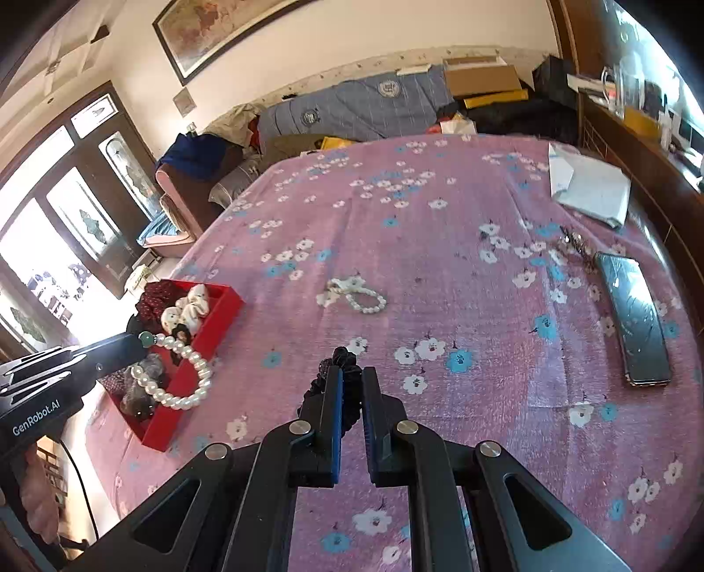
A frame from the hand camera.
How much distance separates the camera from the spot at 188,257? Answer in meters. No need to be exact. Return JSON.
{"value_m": 0.51}

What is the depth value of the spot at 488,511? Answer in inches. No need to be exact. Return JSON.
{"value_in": 2}

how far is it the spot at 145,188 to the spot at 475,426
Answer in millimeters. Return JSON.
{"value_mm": 4165}

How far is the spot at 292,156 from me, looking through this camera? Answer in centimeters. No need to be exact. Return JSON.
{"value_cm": 157}

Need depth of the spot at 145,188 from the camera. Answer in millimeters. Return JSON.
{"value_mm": 2687}

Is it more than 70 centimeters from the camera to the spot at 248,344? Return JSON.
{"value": false}

